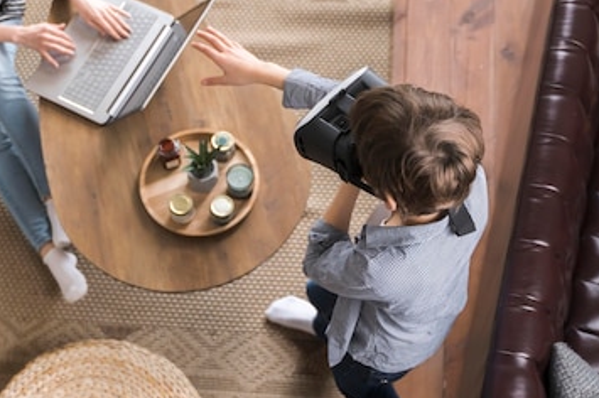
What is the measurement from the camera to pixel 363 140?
165 centimetres

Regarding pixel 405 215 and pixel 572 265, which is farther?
pixel 572 265

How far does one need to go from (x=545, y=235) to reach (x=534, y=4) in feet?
3.60

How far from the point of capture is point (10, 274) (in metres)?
2.74

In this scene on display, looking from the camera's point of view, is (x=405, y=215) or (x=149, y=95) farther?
(x=149, y=95)

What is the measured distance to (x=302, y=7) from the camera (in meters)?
3.16

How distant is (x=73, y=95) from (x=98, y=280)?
25.1 inches

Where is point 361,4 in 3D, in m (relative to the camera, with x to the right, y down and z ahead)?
(0.20, -0.63, 3.17)

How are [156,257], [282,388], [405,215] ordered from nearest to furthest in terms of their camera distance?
[405,215] < [156,257] < [282,388]

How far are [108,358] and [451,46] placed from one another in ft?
4.86

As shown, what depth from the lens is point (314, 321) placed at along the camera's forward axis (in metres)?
2.50

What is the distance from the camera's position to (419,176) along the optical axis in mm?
1589

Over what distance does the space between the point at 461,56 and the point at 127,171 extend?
1.29 m

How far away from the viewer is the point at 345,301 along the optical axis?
199cm

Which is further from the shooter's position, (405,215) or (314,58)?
(314,58)

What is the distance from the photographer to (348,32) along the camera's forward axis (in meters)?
3.13

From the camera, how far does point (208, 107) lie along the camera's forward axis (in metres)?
2.38

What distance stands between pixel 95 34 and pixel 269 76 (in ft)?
1.84

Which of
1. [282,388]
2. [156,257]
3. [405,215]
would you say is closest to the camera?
[405,215]

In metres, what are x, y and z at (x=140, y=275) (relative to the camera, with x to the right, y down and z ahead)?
(-0.36, 0.17, 2.20)

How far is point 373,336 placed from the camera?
1.98 m

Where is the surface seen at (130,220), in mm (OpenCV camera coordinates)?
(-391, 49, 2254)

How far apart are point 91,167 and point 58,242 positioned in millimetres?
431
